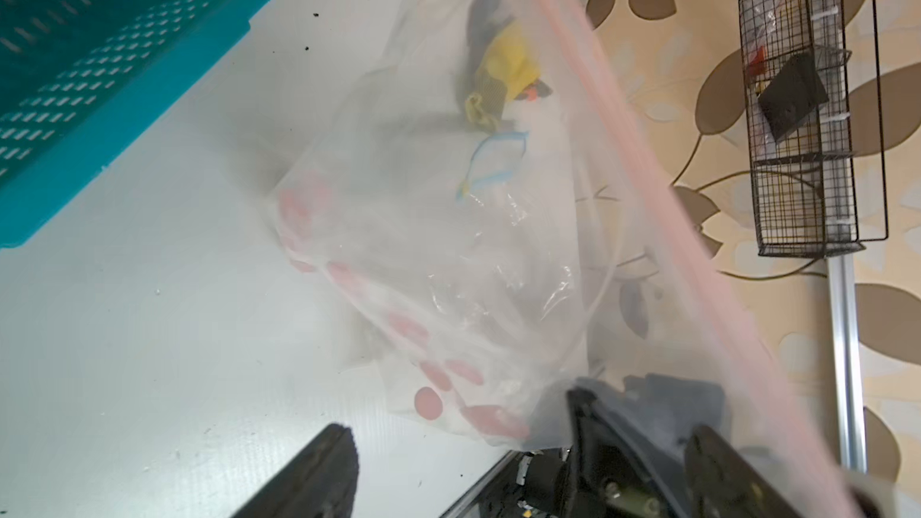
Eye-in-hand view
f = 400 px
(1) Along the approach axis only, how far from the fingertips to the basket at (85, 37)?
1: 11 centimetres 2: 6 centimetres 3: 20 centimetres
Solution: 3: 20 centimetres
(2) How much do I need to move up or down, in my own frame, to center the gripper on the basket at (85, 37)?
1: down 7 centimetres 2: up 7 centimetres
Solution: 2: up 7 centimetres
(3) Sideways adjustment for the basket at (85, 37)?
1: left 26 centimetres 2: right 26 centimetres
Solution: 1: left 26 centimetres
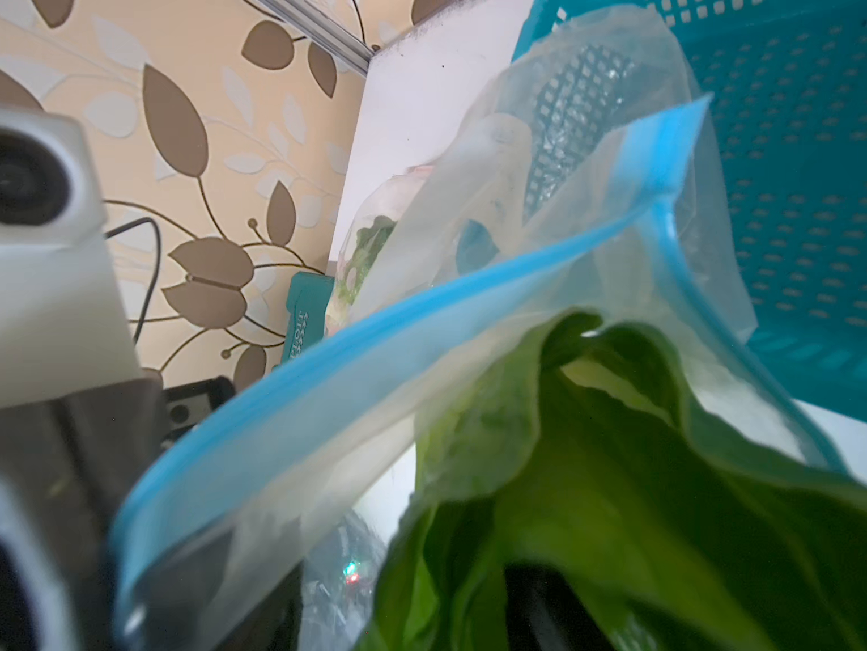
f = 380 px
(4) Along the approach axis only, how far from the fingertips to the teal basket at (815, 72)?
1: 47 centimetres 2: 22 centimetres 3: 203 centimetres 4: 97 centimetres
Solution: 2: 22 centimetres
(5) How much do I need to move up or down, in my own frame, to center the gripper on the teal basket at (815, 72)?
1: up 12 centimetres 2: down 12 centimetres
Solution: 1: up 12 centimetres
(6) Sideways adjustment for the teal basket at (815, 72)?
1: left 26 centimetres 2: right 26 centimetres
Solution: 2: right 26 centimetres
